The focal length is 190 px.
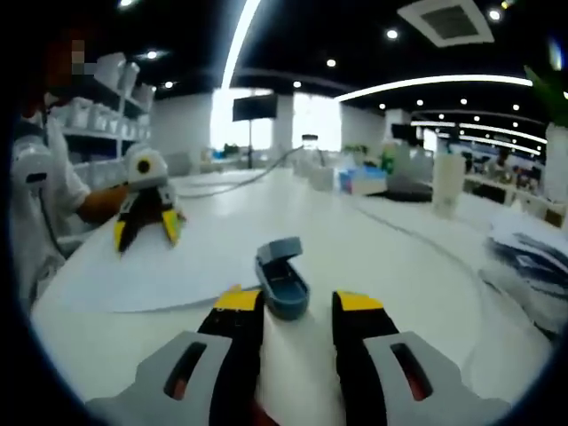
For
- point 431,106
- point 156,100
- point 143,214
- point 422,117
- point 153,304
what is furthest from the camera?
point 422,117

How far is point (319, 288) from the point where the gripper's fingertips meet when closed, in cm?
2.7

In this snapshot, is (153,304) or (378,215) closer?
(153,304)

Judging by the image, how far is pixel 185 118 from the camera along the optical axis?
3591 millimetres

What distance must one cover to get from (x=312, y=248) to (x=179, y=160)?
14.808 ft

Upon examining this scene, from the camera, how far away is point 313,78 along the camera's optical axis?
3681 millimetres

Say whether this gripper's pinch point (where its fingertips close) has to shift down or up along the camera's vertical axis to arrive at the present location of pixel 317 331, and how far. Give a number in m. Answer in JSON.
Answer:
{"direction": "down", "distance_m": 0.027}

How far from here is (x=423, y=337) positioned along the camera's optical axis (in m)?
0.08

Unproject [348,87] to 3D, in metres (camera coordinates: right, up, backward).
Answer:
(1.341, 3.032, -3.964)

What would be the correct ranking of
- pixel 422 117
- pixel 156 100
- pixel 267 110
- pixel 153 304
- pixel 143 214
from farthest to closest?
pixel 422 117 → pixel 156 100 → pixel 267 110 → pixel 143 214 → pixel 153 304

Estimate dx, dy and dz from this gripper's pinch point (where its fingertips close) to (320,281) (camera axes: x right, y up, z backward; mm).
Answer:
(11, -11, -30)

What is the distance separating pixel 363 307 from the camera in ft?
0.26

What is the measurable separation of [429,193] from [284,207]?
1.326ft

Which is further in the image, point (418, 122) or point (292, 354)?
point (418, 122)

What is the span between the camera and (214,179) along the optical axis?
74.3 cm

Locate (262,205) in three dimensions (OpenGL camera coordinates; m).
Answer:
(-0.068, 0.003, -0.381)

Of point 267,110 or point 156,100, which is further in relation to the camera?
point 156,100

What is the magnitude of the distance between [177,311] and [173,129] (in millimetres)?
4835

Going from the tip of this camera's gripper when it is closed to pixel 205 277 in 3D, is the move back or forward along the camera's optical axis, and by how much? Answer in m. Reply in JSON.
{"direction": "forward", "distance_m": 0.028}

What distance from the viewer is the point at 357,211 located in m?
0.34

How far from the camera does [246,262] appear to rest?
0.19m

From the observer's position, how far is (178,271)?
0.16 meters

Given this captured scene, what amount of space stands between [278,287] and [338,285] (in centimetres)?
6.0

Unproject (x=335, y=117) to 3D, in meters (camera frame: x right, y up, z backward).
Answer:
(1.156, 2.554, -4.892)

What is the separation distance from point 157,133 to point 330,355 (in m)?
5.06

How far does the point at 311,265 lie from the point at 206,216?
0.23 m

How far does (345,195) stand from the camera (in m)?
0.47
